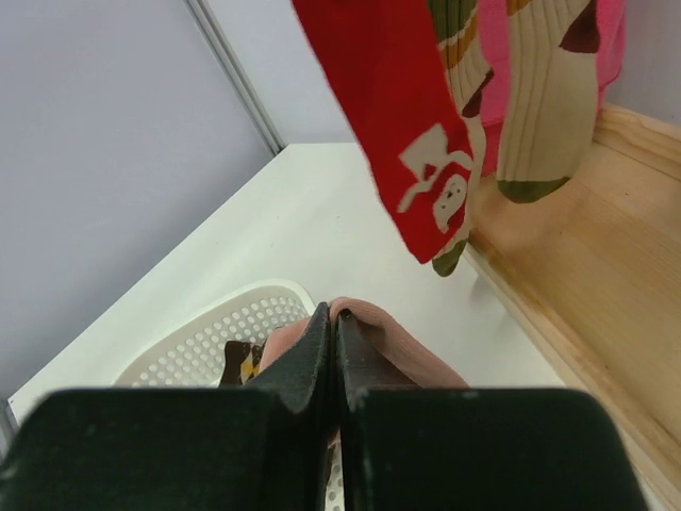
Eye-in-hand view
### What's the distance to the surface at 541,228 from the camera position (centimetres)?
44.8

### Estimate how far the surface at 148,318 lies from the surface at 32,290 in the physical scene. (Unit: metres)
0.235

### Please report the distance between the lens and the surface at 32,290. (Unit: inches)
27.7

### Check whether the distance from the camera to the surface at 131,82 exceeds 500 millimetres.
yes

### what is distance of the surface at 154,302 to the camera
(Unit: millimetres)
680

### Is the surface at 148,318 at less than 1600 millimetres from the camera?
yes

